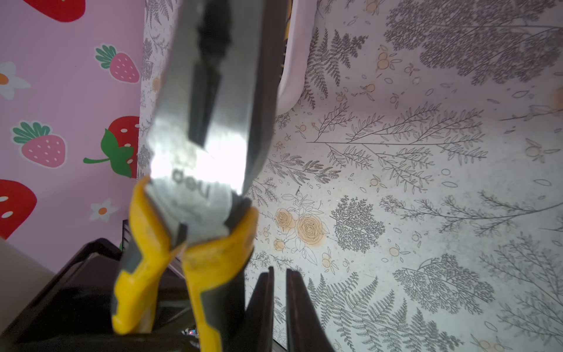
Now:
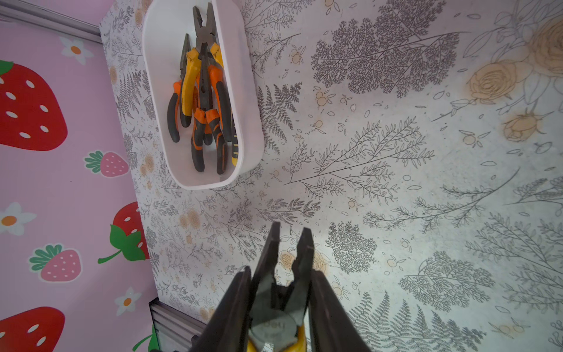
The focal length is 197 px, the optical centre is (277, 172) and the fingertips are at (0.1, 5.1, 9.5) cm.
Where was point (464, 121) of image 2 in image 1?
[536, 130]
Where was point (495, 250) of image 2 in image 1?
[509, 270]
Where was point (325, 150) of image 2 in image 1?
[367, 118]
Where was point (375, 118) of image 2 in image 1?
[436, 100]
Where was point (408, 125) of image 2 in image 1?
[471, 117]
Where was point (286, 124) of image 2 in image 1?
[333, 78]
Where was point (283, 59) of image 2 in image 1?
[356, 4]
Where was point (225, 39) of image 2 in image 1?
out of view
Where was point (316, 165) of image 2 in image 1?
[350, 132]
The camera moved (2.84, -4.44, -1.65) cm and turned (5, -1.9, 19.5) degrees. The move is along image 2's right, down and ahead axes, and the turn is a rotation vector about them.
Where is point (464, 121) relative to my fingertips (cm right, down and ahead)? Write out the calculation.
In image 1: (536, 130)
Lens distortion: small
Without the rotation = (536, 130) rotated by (-5, 1.9, -19.5) degrees = (518, 61)
Parallax in y = 61 - 121 = -60 px
Pixels from centre = 61 - 172 = -111 px
Depth = (focal length × move down - pixels from centre × move ahead) / parallax = (197 × (-4.44) - (-111) × (-1.65)) / (-60) = (-874.68 - 183.15) / (-60) = -1057.83 / (-60) = 17.6 cm
Right of the camera ≈ 16.8 cm
Down from the camera ≈ -4.3 cm
From the fingertips = (right, down, depth) - fingertips = (16.8, -4.3, 17.6) - (0.1, 5.1, 9.5) = (16.7, -9.4, 8.1) cm
Between the fingers? no
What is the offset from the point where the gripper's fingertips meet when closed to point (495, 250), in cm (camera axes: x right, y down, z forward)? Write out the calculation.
In image 1: (509, 270)
Lens distortion: small
Without the rotation = (509, 270) rotated by (-5, 1.9, -19.5) degrees = (557, 204)
Parallax in x = 557 - 495 = 62 px
Pixels from centre = 557 - 277 = 280 px
Depth = (focal length × move right - pixels from centre × move ahead) / parallax = (197 × 2.84 - 280 × (-1.65)) / 62 = (559.48 - (-462)) / 62 = 1021.48 / 62 = 16.5 cm
Right of the camera ≈ 18.4 cm
Down from the camera ≈ 6.1 cm
From the fingertips = (right, down, depth) - fingertips = (18.4, 6.1, 16.5) - (0.1, 5.1, 9.5) = (18.3, 1.0, 7.0) cm
Between the fingers? no
